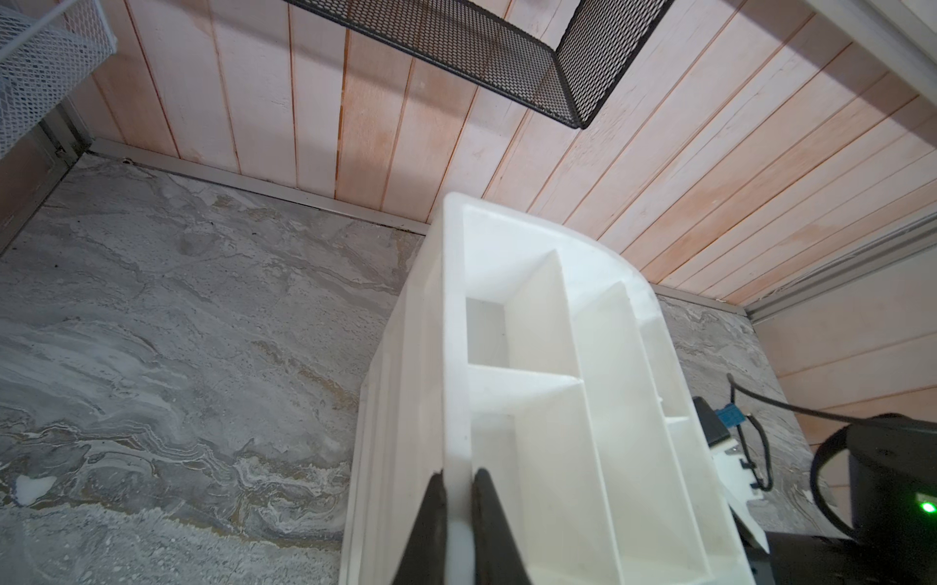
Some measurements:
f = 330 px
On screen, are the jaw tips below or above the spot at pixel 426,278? In the picture, the jaw tips are below the spot at pixel 426,278.
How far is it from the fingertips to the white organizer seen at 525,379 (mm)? 69 millimetres from the fingertips.
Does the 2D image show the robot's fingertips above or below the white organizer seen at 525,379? In the 2D image, the robot's fingertips are below the white organizer seen at 525,379.
